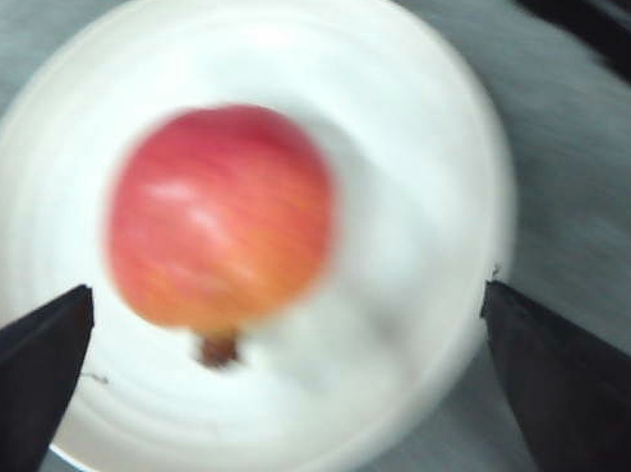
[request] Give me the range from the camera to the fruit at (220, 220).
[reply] 17.7 centimetres
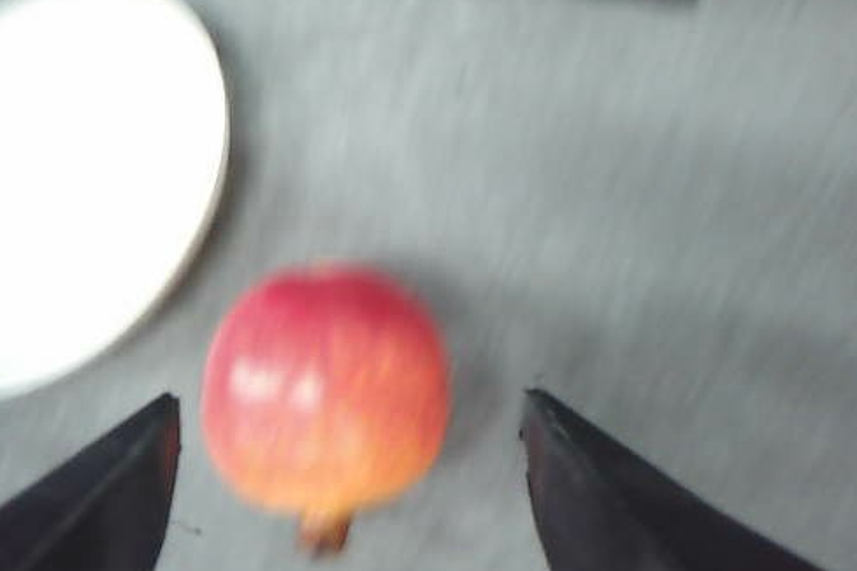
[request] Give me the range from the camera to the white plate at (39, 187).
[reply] 38.2 centimetres
